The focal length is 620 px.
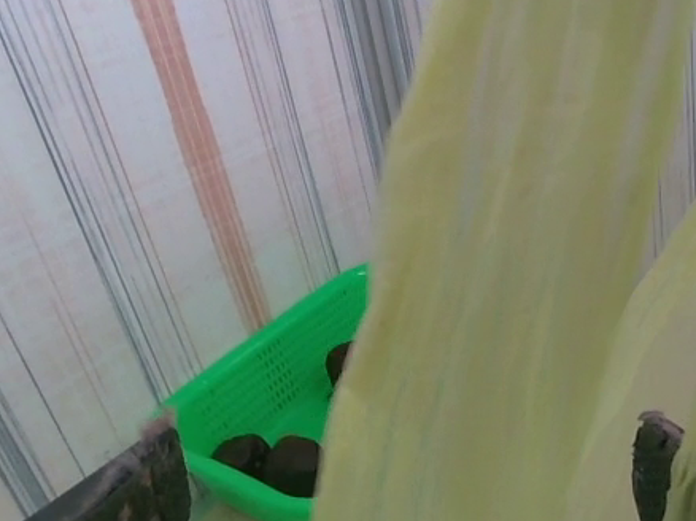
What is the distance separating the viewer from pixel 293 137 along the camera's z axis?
2.387ft

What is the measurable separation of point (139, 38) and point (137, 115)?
6.9cm

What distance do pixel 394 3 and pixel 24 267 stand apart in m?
0.527

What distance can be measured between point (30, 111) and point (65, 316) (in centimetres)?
17.0

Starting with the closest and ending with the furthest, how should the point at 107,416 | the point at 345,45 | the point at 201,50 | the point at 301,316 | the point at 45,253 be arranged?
the point at 45,253 → the point at 107,416 → the point at 201,50 → the point at 301,316 → the point at 345,45

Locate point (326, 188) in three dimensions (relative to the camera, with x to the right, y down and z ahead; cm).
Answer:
(-2.5, -9.0, 77.7)

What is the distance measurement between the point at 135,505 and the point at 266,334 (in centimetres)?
61.3

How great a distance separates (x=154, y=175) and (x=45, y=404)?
219 millimetres

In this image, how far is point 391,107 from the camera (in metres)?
0.829

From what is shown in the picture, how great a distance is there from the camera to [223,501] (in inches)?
23.72

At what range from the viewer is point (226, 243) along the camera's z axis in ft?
2.186

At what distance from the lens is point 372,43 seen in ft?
2.628

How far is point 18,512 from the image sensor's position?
1.713ft

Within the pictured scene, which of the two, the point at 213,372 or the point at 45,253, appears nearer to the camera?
the point at 45,253

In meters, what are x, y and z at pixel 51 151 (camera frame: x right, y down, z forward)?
(-0.242, -0.090, 0.524)

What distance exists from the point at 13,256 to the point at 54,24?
0.191m

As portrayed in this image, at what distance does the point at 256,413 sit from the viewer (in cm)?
67.5

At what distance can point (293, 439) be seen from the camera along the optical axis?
1.890ft

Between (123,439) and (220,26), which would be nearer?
(123,439)

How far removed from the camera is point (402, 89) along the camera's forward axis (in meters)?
0.813

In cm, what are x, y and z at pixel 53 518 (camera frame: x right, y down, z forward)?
(-3.3, 2.9, 7.3)

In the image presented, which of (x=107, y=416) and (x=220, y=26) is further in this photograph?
(x=220, y=26)

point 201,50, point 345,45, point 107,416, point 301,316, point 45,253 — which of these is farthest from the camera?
point 345,45
